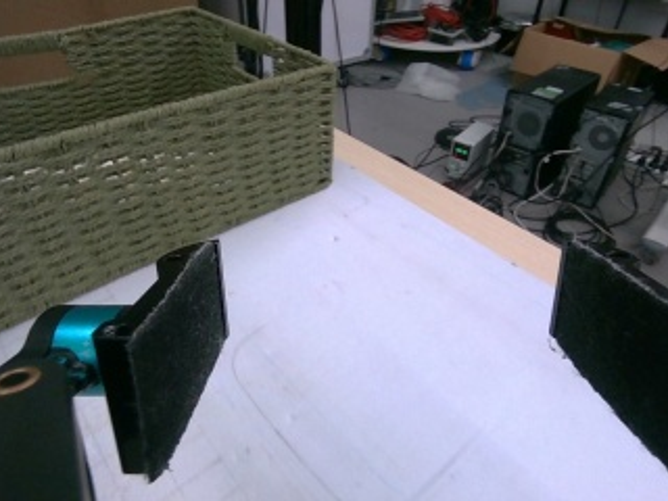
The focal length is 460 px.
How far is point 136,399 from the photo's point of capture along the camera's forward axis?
6.2 cm

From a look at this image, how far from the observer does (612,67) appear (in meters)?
2.048

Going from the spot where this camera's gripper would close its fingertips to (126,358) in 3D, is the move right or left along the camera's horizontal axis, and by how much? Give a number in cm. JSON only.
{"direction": "left", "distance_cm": 3.8}

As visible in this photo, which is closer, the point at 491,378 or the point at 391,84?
the point at 491,378

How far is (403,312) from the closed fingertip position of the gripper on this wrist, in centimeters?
22.1

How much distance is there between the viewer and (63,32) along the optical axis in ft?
1.486

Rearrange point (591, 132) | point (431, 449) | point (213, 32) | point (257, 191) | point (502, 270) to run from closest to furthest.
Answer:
point (431, 449) → point (502, 270) → point (257, 191) → point (213, 32) → point (591, 132)

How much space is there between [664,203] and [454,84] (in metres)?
1.253

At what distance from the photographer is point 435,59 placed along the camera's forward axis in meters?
2.761

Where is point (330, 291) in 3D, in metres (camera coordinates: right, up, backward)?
(-0.002, -0.031, -0.342)

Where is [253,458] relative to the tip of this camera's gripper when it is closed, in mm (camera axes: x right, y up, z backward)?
(-54, -106, -133)

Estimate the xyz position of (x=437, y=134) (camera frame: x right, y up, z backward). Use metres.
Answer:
(0.463, 0.518, -2.020)

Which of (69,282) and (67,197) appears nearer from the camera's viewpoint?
(67,197)

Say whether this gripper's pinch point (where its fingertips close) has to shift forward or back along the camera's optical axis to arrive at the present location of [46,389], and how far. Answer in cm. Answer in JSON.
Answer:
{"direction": "back", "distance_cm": 5.8}

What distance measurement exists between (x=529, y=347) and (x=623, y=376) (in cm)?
24.3

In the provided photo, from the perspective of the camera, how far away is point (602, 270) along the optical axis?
86 mm

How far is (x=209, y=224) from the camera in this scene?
378 mm

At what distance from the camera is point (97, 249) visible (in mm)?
324

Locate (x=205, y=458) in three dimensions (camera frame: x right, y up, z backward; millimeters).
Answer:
(-69, -112, -245)

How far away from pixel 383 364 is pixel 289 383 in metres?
0.061

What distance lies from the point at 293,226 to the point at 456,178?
1387mm

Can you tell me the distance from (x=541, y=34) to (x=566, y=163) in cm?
110.1

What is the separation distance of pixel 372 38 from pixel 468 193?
4.061ft

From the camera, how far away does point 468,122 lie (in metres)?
2.152

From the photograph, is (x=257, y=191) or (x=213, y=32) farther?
(x=213, y=32)

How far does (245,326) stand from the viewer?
31.5cm

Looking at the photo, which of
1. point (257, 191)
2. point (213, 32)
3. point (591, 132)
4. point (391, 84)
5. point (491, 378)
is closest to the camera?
point (491, 378)
